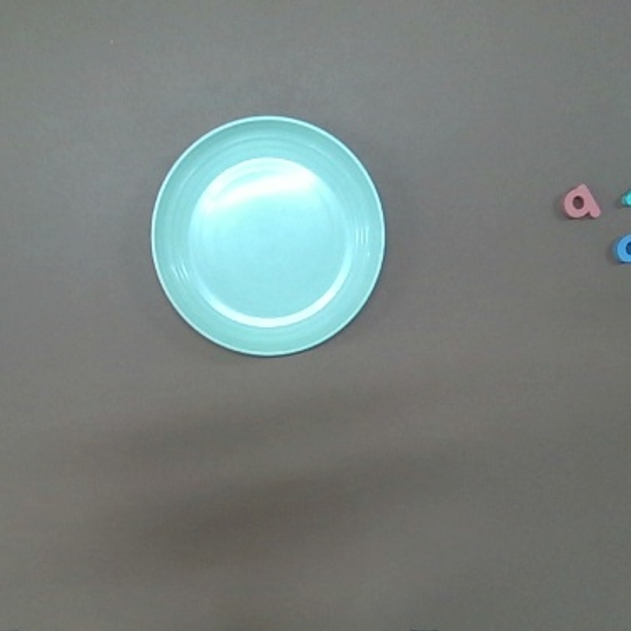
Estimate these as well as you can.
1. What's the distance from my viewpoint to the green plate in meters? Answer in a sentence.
I'd estimate 0.570 m.
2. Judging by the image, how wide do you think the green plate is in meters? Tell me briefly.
Probably around 0.196 m.
